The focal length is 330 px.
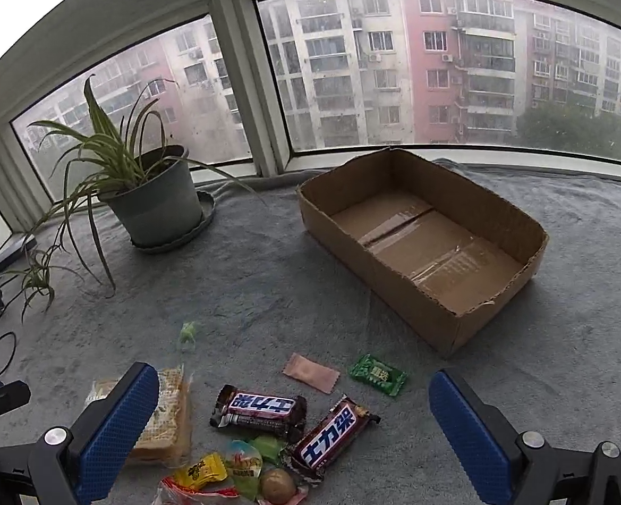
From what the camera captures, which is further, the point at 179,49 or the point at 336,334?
the point at 179,49

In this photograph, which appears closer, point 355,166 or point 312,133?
point 355,166

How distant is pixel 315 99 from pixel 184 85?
23.0 centimetres

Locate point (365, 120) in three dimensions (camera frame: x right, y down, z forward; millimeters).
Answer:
(93, -218, 506)

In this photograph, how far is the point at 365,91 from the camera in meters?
0.472

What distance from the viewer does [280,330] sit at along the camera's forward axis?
0.317 m

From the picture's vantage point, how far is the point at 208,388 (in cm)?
27.8

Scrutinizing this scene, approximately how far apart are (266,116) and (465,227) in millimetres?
332

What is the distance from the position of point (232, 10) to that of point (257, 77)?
0.115 metres

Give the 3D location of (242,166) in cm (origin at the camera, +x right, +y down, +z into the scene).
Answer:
(-12.2, -15.7, 57.4)

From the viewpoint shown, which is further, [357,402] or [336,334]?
[336,334]

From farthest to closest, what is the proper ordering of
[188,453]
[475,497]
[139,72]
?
[139,72] > [188,453] > [475,497]

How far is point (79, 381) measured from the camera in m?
0.297

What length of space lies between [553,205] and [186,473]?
22.19 inches

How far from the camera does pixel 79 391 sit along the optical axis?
0.285 m

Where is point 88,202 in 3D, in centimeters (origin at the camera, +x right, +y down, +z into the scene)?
(-27.5, -6.7, 34.0)

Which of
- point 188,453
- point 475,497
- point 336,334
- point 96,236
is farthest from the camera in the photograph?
point 96,236

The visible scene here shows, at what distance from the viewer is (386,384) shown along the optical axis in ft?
0.831

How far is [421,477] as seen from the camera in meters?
0.190

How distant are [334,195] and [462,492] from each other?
36.3 cm

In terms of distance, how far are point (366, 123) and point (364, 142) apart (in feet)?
0.117

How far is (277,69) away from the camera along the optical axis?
0.463 m

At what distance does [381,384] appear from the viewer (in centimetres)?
25.3
